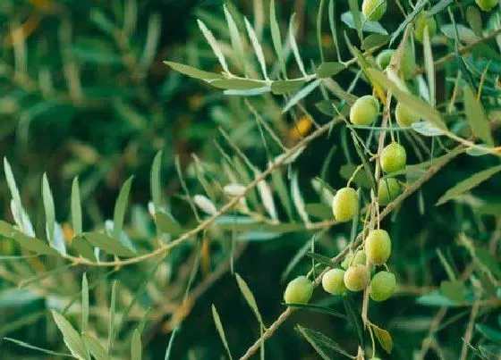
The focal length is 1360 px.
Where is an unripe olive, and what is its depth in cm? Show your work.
Location: (377, 246)
Opposite edges: (377, 230), (377, 264)
Size in the image = 264 - 230 = 34 px
Real size ~ 2.0 cm
Distance from the camera = focal length * real size / size in the image = 1360 * 2.0 / 34 = 80.0 cm
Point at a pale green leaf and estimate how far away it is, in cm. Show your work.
Location: (121, 208)
Opposite edges: (114, 238), (130, 177)
Size in the image = sqrt((130 - 114)**2 + (238 - 177)**2) = 63 px
Real size ~ 4.5 cm
Distance from the camera = focal length * real size / size in the image = 1360 * 4.5 / 63 = 97.1 cm
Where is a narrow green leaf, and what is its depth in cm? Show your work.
Location: (429, 66)
Opposite edges: (426, 26), (433, 105)
Size in the image = sqrt((433 - 426)**2 + (105 - 26)**2) = 79 px
Real size ~ 4.5 cm
Distance from the camera = focal length * real size / size in the image = 1360 * 4.5 / 79 = 77.5 cm
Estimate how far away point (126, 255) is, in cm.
100.3
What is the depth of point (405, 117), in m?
0.800
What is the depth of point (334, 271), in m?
0.818
